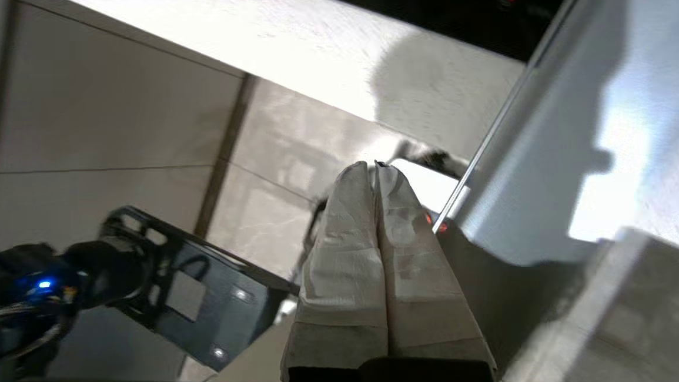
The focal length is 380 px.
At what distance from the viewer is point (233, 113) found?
1.15 metres

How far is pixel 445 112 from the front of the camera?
1.172 feet

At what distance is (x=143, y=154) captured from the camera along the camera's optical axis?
0.90m

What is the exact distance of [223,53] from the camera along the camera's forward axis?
42.8 cm

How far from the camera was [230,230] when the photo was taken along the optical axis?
4.261 ft

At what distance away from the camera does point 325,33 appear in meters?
0.39

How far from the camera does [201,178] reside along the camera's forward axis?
3.744 feet

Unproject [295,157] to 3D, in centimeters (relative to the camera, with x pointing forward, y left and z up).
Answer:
(119.3, 13.8, 10.4)

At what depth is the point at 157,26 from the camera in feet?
1.48

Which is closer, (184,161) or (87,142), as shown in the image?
(87,142)

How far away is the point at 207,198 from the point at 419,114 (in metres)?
0.99

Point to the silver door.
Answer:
(544, 160)

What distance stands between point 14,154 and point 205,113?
0.47 m

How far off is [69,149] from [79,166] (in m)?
0.04

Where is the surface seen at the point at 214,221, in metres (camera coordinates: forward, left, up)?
(1.311, 0.436, -0.106)

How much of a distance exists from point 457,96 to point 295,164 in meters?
0.88

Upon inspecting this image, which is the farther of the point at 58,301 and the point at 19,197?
the point at 19,197

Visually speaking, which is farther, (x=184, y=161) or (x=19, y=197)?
(x=184, y=161)
